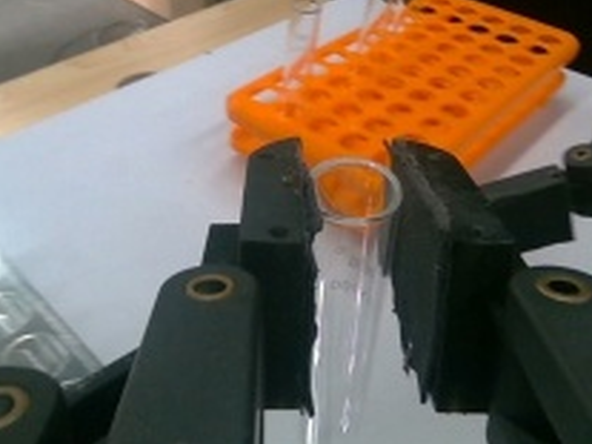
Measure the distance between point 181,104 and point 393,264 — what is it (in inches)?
14.51

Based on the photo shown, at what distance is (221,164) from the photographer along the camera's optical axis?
391mm

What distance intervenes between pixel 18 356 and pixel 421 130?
0.771 feet

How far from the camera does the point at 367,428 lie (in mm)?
264

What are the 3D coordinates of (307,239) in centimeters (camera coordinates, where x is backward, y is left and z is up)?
(-8.7, -0.2, -0.2)

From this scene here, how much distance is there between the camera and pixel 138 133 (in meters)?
0.413

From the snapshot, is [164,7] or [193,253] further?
[164,7]

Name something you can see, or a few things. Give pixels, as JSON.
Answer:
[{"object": "glass tube", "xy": [350, 313]}]

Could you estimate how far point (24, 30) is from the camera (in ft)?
6.680

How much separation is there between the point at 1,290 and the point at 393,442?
0.534 ft

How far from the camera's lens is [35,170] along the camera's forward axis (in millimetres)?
378

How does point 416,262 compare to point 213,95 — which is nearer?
point 416,262

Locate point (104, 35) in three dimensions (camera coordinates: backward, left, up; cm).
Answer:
(-202.7, 64.2, 62.3)

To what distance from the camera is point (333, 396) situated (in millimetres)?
114

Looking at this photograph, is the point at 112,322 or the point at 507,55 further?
the point at 507,55

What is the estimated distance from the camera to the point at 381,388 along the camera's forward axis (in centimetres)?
27.9

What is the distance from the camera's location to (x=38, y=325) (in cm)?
20.4

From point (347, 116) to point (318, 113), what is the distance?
1.9 cm
